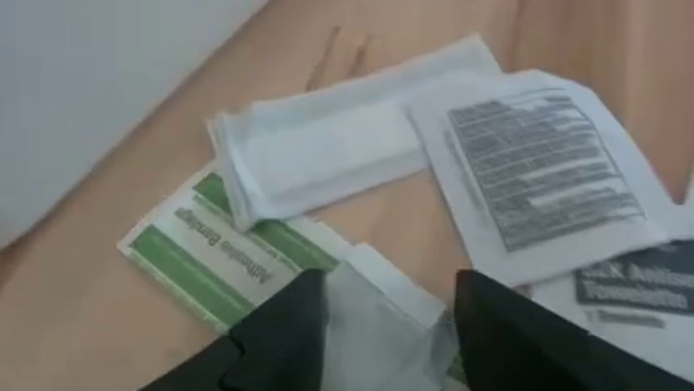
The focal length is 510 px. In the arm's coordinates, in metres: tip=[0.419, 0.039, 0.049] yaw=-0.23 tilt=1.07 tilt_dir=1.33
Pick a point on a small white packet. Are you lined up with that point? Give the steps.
Small white packet: at (375, 353)
Going straight down, the gripper lands at: (393, 297)
Error right in the picture ~ -0.005 m
Error up in the picture ~ -0.011 m
Picture right, in the arm's axes = (cos(yaw), sin(yaw)) = (cos(-0.23), sin(-0.23)) = (0.974, -0.228)
Picture up, in the arm's axes = (-sin(yaw), cos(yaw)) = (0.228, 0.974)
Move = error right * picture right + error up * picture up = -0.005 * (0.974, -0.228) + (-0.011) * (0.228, 0.974) = (-0.007, -0.010) m
Target = tip + move = (0.419, 0.039) + (-0.007, -0.010) = (0.412, 0.029) m
Length of the move = sqrt((-0.007)**2 + (-0.010)**2) = 0.012 m
Lined up (within 0.02 m)? 0.012 < 0.02, so yes
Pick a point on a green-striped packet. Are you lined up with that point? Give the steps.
Green-striped packet: at (210, 251)
Going straight down, the gripper lands at: (393, 297)
Error right in the picture ~ -0.040 m
Error up in the picture ~ 0.010 m
Picture right, in the arm's axes = (cos(yaw), sin(yaw)) = (cos(-0.23), sin(-0.23)) = (0.974, -0.228)
Picture up, in the arm's axes = (-sin(yaw), cos(yaw)) = (0.228, 0.974)
Move = error right * picture right + error up * picture up = -0.040 * (0.974, -0.228) + 0.010 * (0.228, 0.974) = (-0.037, 0.019) m
Target = tip + move = (0.419, 0.039) + (-0.037, 0.019) = (0.382, 0.058) m
Length of the move = sqrt((-0.037)**2 + 0.019**2) = 0.042 m
Lined up (within 0.02 m)? 0.042 >= 0.02, so no
